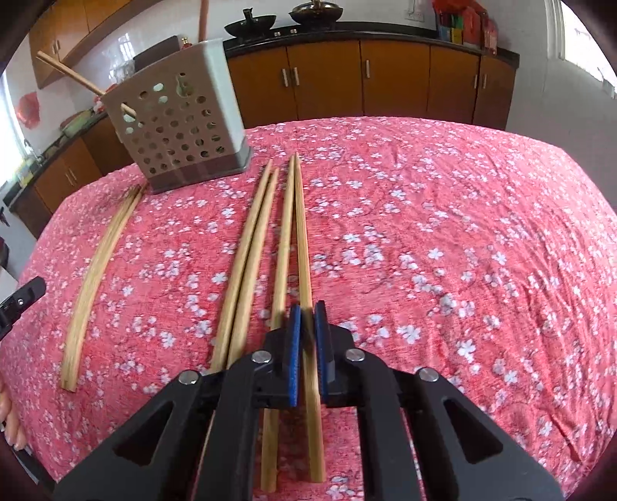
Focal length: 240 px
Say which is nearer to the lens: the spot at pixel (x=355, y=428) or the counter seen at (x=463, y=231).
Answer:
The spot at pixel (x=355, y=428) is in front.
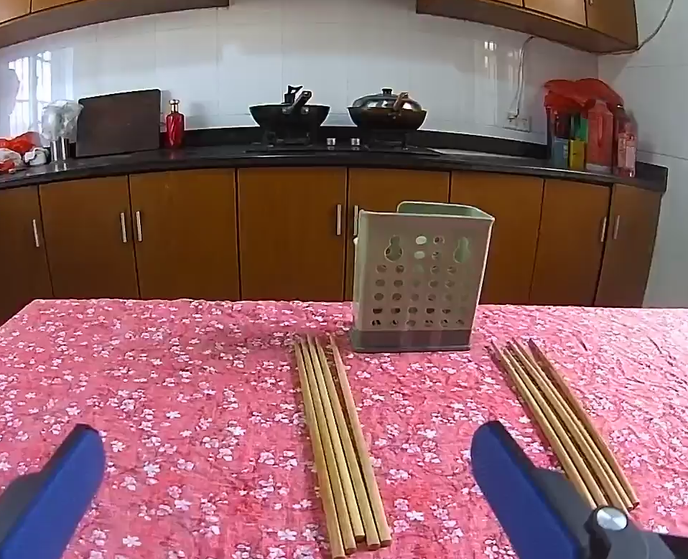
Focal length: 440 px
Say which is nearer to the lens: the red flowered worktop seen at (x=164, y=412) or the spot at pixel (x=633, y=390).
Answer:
The red flowered worktop seen at (x=164, y=412) is in front.
